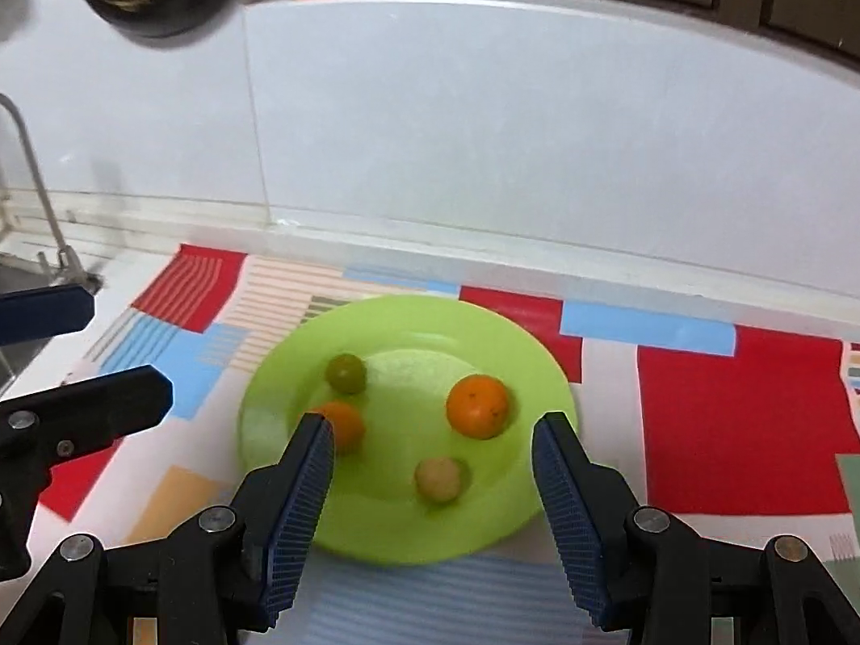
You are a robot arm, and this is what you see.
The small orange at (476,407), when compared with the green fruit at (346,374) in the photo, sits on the right.
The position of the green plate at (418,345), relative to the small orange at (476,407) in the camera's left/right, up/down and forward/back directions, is 3.7 centimetres to the left, 2.9 centimetres up and 7.7 centimetres forward.
